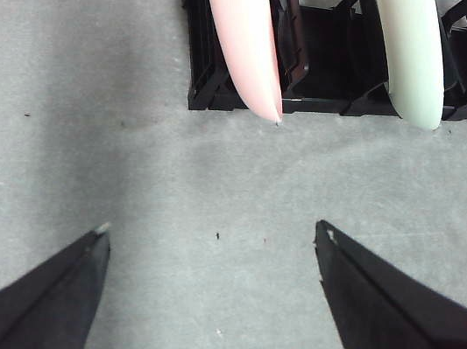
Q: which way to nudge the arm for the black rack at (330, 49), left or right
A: right
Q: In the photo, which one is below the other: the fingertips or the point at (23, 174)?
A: the fingertips
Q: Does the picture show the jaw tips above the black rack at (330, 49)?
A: no
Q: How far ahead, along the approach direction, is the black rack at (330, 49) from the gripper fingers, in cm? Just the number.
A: 31.6
